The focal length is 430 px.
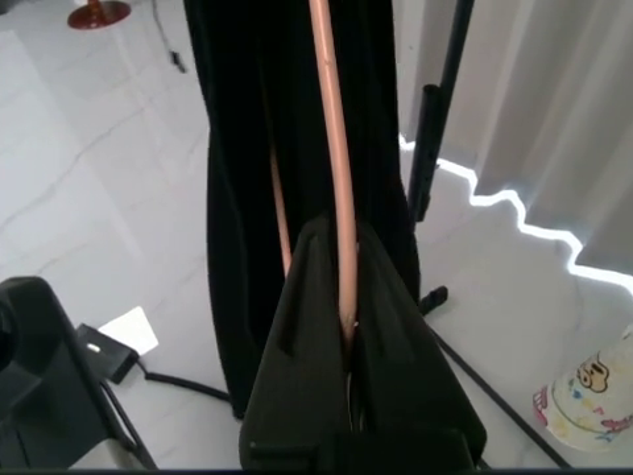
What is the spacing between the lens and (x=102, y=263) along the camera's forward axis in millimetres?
1368

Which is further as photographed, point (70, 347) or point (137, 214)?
point (137, 214)

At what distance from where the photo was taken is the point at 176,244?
4.554 feet

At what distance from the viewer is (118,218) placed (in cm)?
147.5

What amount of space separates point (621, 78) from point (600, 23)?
113mm

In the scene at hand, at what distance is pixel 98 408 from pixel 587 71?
3.404 feet

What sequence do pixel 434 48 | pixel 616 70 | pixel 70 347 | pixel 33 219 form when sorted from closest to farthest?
pixel 70 347 → pixel 616 70 → pixel 434 48 → pixel 33 219

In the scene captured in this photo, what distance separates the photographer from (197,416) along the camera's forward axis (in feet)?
3.532

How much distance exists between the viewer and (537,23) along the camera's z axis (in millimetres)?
926

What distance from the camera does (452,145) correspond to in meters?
1.339

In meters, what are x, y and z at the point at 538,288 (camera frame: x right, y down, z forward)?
(0.617, 0.142, 1.209)

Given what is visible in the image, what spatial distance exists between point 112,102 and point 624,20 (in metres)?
1.865

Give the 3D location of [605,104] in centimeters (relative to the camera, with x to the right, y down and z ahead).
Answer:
(59.2, -27.1, 89.2)

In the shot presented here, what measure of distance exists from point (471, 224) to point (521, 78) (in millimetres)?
474

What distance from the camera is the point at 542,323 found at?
1.156 meters

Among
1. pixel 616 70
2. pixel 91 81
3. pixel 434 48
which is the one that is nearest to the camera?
pixel 616 70

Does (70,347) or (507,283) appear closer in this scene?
(70,347)

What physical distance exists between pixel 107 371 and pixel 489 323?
1044 mm

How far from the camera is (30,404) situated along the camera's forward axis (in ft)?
1.171

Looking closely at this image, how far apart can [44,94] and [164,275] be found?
4.421 ft

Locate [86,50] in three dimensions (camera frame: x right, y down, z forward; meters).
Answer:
(-1.223, -0.992, 2.206)

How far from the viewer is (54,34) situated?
2.358m
